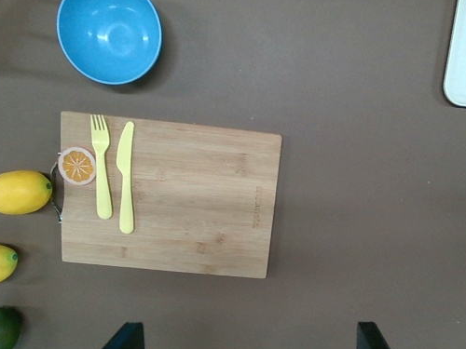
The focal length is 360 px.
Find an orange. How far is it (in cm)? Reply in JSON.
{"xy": [75, 162], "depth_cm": 54.0}
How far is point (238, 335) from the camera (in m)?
0.632
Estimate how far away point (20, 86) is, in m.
0.528
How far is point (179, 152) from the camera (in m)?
0.549
